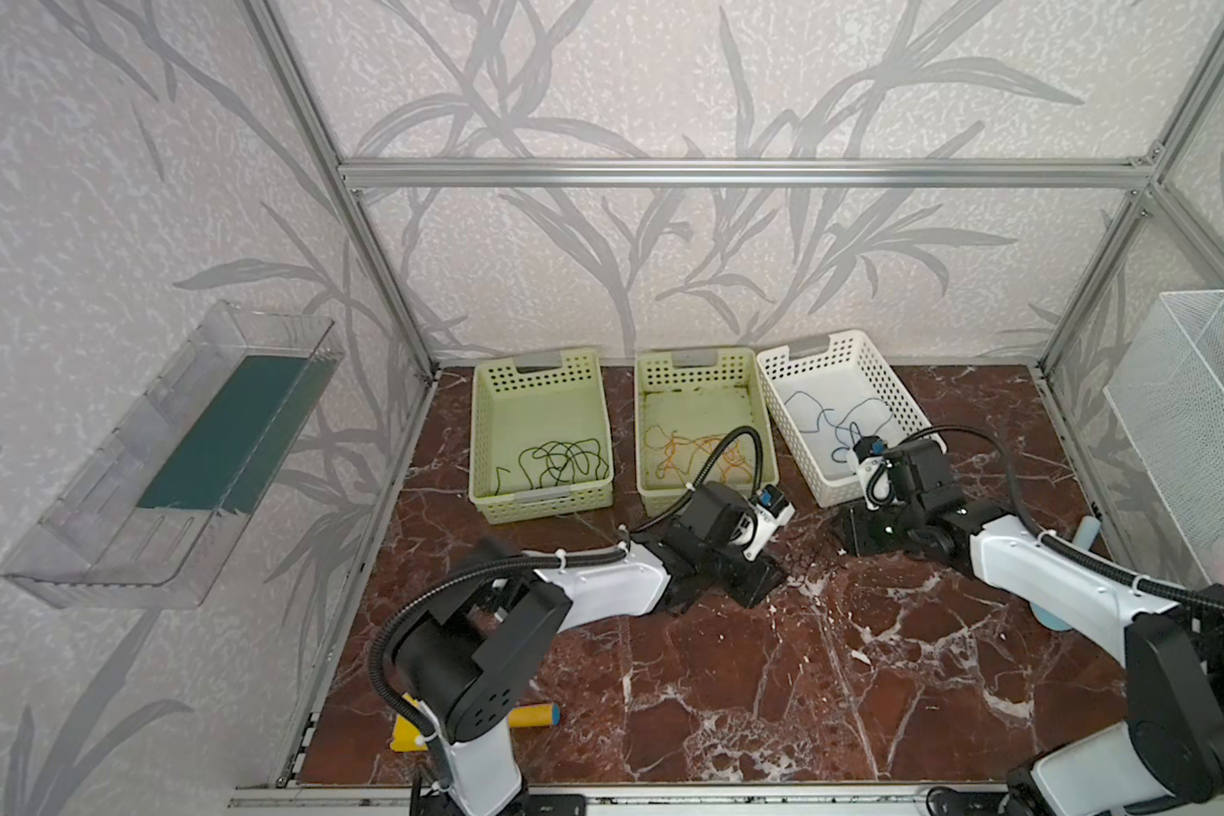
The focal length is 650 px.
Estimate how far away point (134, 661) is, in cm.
65.5
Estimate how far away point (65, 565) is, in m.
0.582
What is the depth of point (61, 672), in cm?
58.1
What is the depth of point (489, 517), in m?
0.998
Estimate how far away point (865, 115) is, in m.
0.925
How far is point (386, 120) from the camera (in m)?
0.920
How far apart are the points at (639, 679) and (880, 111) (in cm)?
84.8
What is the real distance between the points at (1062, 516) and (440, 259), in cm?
109.5
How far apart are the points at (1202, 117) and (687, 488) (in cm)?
86.2
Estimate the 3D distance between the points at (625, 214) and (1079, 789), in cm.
92.8
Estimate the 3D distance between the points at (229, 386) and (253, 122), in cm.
33.6
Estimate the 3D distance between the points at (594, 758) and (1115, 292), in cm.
108.2
